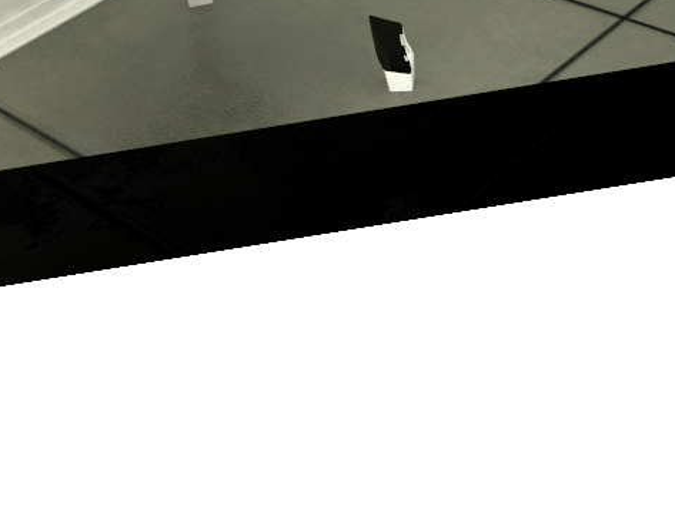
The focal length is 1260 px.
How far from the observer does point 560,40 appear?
1.59 metres

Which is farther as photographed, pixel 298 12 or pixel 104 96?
pixel 298 12

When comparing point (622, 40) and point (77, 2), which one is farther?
point (77, 2)

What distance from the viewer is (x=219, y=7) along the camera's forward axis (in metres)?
1.70

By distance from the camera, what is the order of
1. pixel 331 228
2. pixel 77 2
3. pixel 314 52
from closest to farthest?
pixel 331 228 → pixel 314 52 → pixel 77 2

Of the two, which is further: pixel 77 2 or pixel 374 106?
pixel 77 2

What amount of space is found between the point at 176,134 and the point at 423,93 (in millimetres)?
300

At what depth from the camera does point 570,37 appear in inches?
62.9

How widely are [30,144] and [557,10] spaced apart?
694mm

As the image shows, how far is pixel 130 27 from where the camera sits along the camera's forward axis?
1.68 meters

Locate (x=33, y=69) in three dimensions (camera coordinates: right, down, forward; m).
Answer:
(-0.40, -0.24, 1.61)

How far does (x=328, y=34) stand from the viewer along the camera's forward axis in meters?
1.63

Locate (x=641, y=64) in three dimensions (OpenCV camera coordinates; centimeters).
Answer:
(36, -23, 155)

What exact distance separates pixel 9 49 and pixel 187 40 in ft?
0.79

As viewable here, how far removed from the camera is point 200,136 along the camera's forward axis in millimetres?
1480

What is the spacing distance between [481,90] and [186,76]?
0.37m

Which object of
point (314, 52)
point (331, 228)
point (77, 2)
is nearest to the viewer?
point (331, 228)

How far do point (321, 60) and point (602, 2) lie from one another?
0.37m

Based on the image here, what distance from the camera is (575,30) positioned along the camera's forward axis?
161 centimetres

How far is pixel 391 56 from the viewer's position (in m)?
1.54

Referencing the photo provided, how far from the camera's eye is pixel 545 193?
1.53 metres

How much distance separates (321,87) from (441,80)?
145 millimetres

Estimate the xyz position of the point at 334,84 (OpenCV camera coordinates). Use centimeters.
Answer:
(0, -21, 155)
